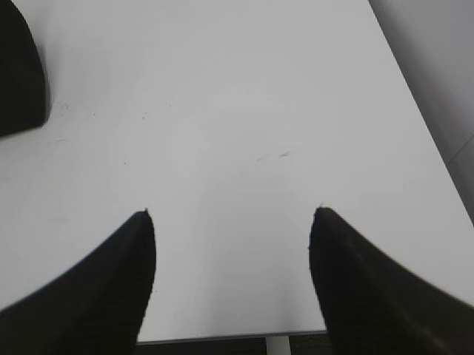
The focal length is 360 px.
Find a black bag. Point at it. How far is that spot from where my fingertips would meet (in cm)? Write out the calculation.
Where the fingertips would meet: pixel (235, 240), depth ≈ 12.1 cm
Black bag: pixel (24, 107), depth ≈ 38.8 cm
Forward = object depth − fingertip depth = 38.8 − 12.1 = 26.7 cm
Right of the fingertips ≈ -22.6 cm
Down from the fingertips ≈ -8.5 cm
Straight-line distance = √(forward² + right² + down²) = √(26.7² + (-22.6)² + (-8.5)²) = 36.0 cm
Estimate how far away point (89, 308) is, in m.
0.069
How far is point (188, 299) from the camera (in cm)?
32.4
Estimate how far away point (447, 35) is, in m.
0.483
